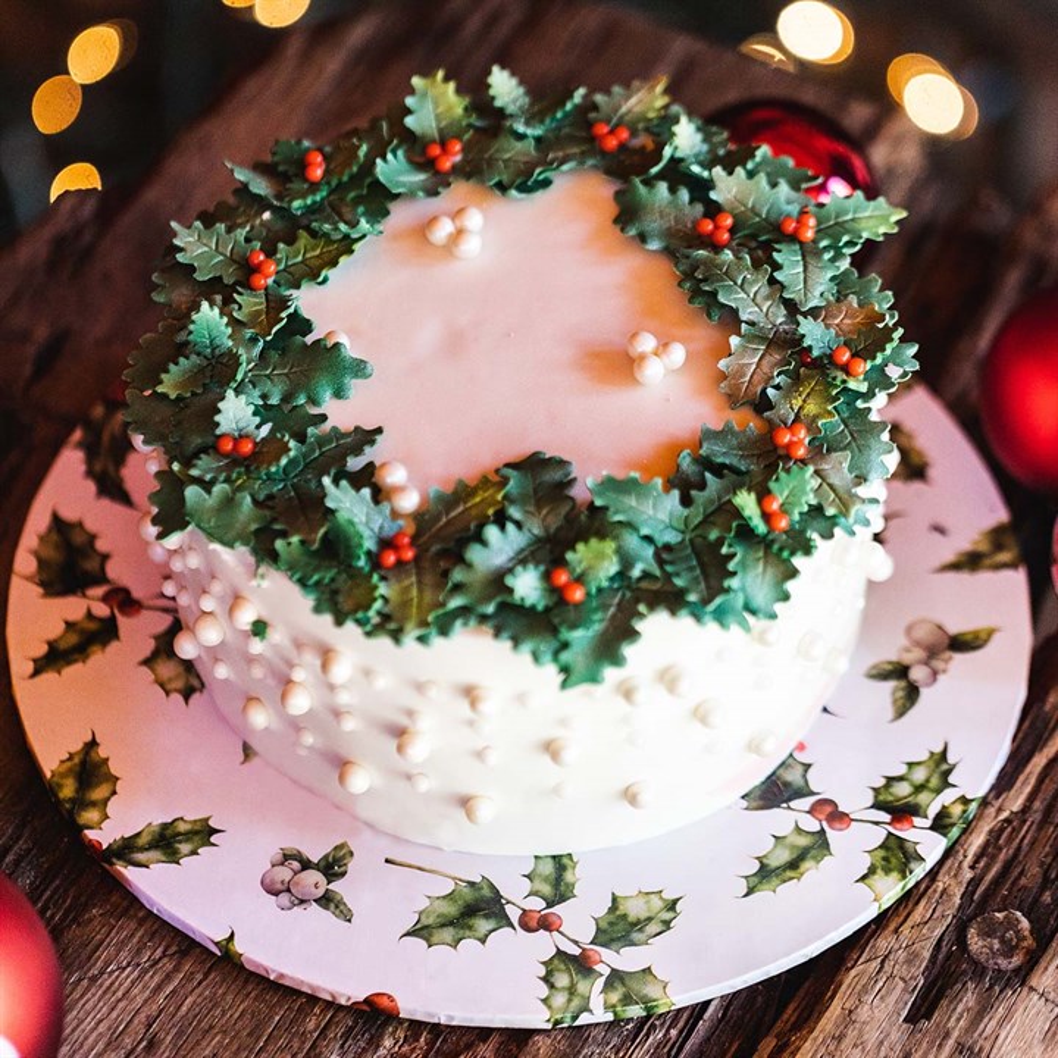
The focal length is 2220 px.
proximity winner the red bauble seen at (803, 144) vs the round cake board: round cake board
the cake top seen at (526, 509) ↔ the red bauble seen at (803, 144) distance (millimeters): 203
estimated depth of point (240, 625) (millimeters): 552
further back: point (955, 147) or the cake top: point (955, 147)
